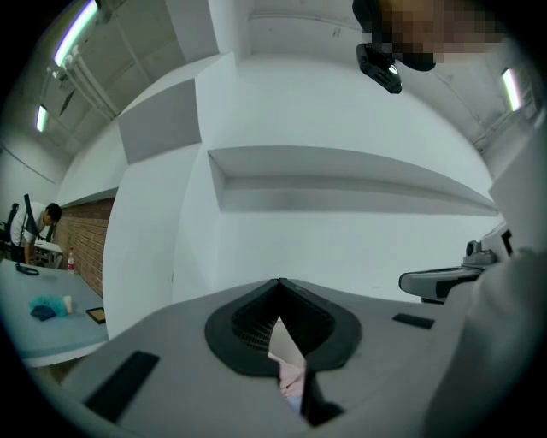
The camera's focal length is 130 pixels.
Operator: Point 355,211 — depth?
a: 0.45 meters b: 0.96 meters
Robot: a
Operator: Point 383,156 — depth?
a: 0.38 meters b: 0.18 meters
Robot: a
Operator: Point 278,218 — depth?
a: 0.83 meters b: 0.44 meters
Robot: b
